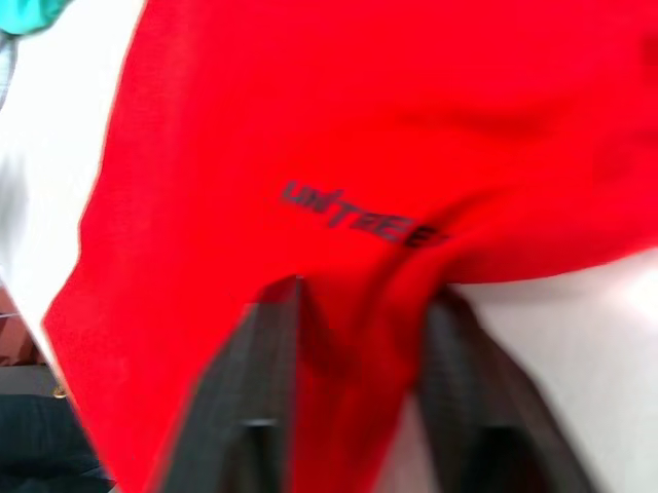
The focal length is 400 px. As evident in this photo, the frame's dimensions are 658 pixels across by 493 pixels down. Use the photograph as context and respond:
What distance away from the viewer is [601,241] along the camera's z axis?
0.07 meters

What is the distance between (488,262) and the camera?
0.08 m

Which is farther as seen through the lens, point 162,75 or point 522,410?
point 162,75

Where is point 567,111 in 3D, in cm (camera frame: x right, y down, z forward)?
(4.6, -2.6, 7.6)

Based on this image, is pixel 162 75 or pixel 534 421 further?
pixel 162 75

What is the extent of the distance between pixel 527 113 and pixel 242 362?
0.07 metres

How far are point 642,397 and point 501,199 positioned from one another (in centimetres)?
4.6

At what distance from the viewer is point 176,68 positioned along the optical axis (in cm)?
16.3

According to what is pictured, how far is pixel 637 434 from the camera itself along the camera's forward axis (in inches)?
2.93

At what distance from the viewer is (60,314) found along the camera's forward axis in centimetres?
17.6

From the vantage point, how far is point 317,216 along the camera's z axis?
10.4 centimetres

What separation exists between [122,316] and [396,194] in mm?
124

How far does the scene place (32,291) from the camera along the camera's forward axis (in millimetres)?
245

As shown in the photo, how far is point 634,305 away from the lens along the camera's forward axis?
0.07 metres

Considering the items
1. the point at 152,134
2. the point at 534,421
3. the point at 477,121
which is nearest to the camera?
the point at 534,421

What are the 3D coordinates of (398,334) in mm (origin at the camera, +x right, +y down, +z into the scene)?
(14, 18, 83)

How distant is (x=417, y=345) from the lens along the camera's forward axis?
0.08 metres

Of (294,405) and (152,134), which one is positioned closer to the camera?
(294,405)

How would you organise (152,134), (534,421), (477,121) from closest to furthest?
(534,421), (477,121), (152,134)

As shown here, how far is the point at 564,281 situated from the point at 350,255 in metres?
0.04

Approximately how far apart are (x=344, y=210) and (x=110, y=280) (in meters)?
0.12

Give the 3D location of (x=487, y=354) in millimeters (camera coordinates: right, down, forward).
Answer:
(27, 19, 68)
